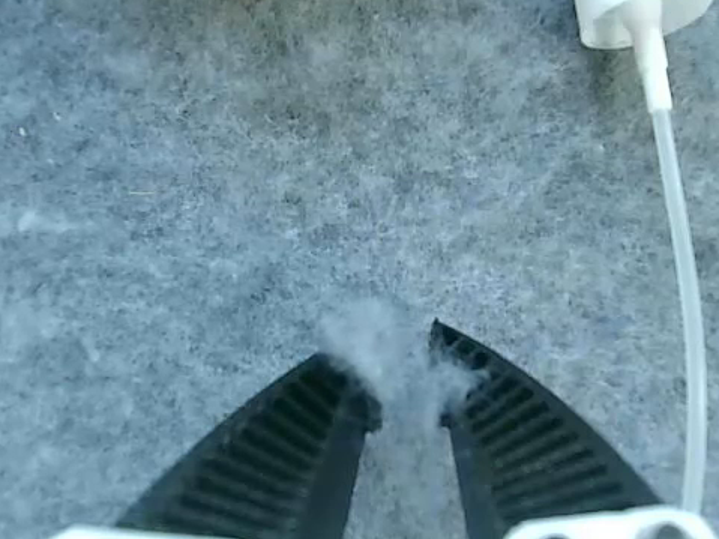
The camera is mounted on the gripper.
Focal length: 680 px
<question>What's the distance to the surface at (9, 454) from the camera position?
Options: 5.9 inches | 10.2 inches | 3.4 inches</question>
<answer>5.9 inches</answer>
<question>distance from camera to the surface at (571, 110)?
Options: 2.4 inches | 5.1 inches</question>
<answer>5.1 inches</answer>
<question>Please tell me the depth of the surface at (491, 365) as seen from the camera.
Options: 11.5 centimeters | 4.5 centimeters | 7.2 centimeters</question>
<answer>11.5 centimeters</answer>
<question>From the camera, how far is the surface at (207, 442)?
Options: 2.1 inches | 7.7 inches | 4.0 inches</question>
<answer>4.0 inches</answer>
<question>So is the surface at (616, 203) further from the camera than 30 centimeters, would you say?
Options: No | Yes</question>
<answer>No</answer>
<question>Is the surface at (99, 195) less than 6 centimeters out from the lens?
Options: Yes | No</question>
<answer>No</answer>
